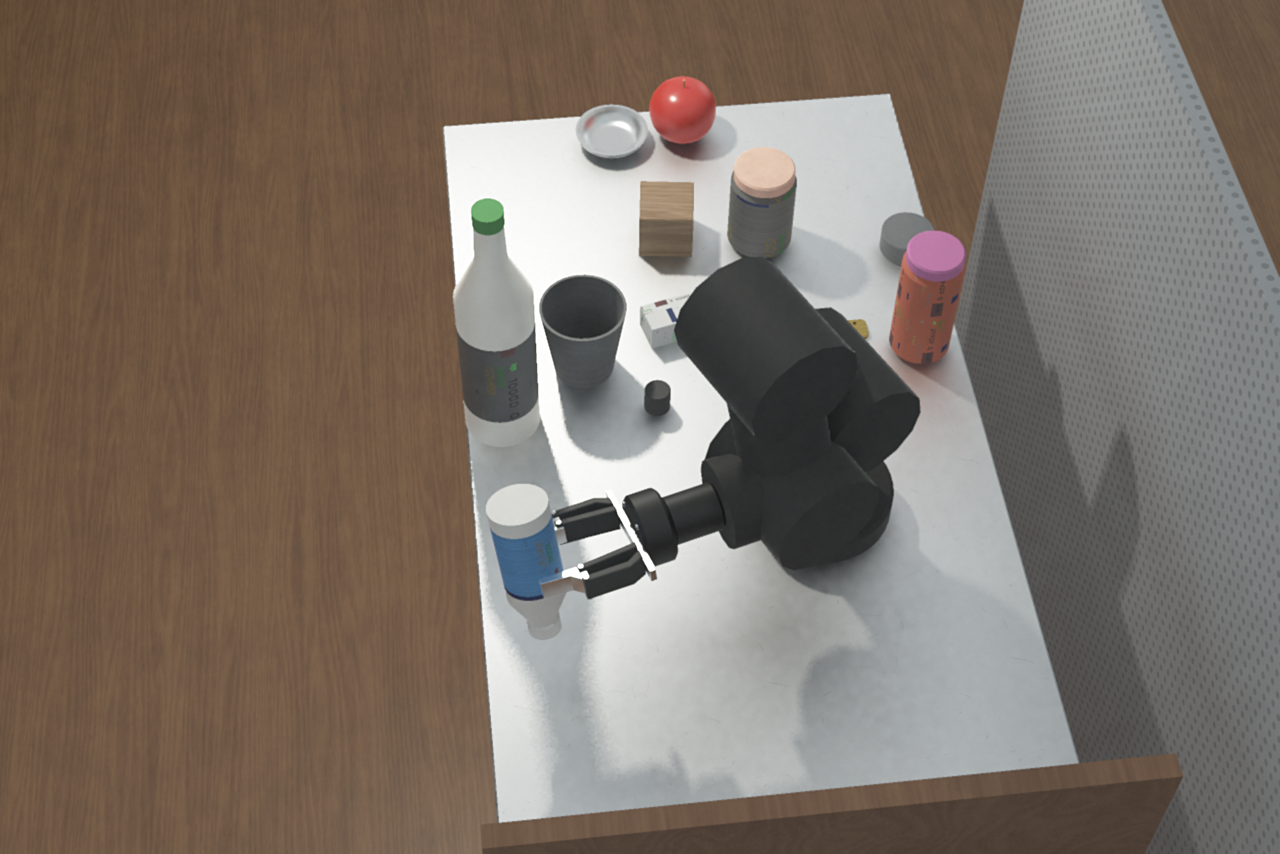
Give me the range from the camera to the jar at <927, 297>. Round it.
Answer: Roughly 1.9 m
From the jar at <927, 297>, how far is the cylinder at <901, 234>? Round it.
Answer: Roughly 0.2 m
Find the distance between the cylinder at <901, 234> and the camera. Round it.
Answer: Roughly 2.1 m
